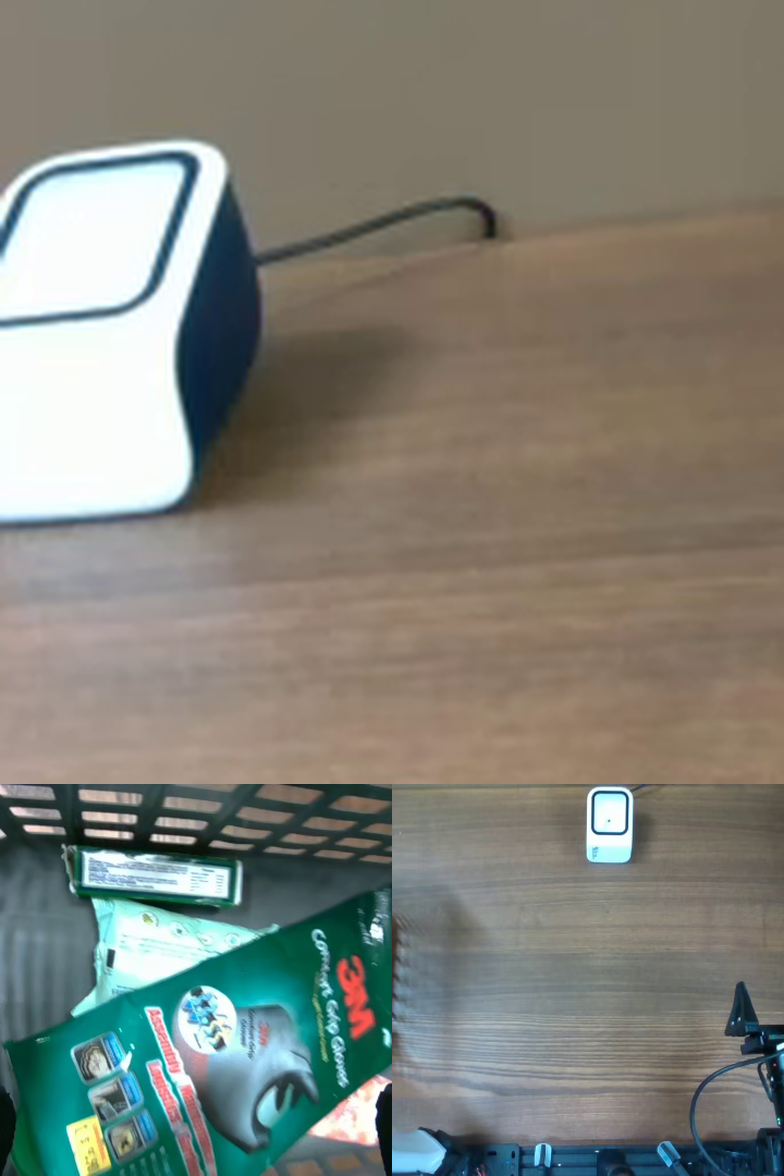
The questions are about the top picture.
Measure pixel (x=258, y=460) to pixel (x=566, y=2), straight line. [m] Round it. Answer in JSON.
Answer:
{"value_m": 0.22}
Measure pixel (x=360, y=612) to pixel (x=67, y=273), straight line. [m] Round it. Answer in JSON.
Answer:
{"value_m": 0.17}
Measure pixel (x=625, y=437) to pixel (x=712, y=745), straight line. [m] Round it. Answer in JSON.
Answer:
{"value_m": 0.15}
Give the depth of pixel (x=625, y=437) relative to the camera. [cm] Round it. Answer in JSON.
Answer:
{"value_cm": 48}
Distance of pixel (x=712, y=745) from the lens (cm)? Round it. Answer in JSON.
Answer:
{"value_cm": 35}
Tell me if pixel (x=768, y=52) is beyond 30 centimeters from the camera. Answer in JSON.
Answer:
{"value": true}
